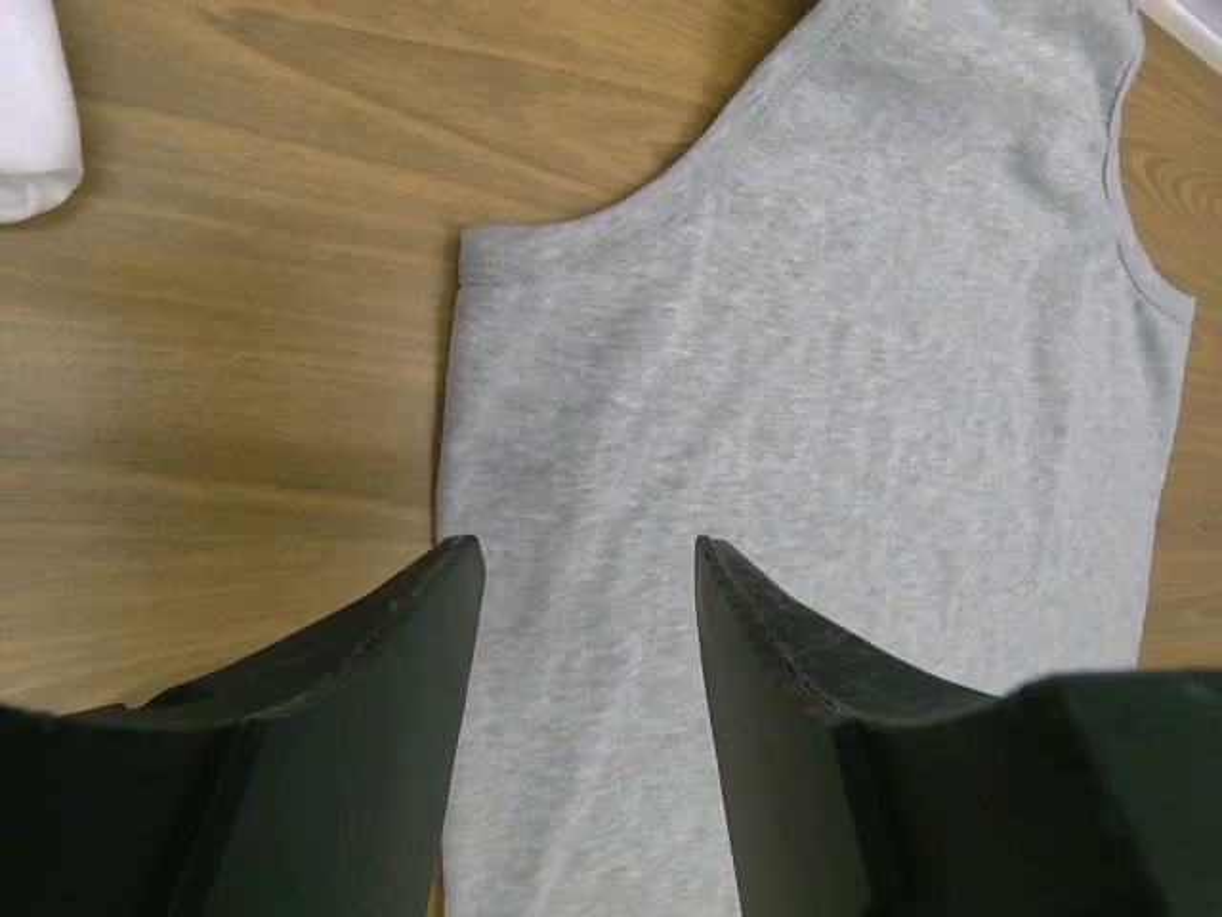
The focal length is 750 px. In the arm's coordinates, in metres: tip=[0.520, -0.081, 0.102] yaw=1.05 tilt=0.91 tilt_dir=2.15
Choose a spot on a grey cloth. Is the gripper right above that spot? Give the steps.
Grey cloth: pixel (871, 344)
Where the gripper would land: (458, 499)
Error right in the image ≈ 0.167 m
Error up in the image ≈ 0.048 m
Image right, in the arm's axes = (cos(yaw), sin(yaw)) = (cos(1.05), sin(1.05)) = (0.498, 0.867)
Image up, in the arm's axes = (-sin(yaw), cos(yaw)) = (-0.867, 0.498)
Move = error right × image right + error up × image up = 0.167 × (0.498, 0.867) + 0.048 × (-0.867, 0.498) = (0.042, 0.169) m
Target = tip + move = (0.520, -0.081) + (0.042, 0.169) = (0.562, 0.088) m
Distance to move = √(0.042² + 0.169²) = 0.174 m
Lined up (within 0.02 m)? 0.174 ≥ 0.02, so no
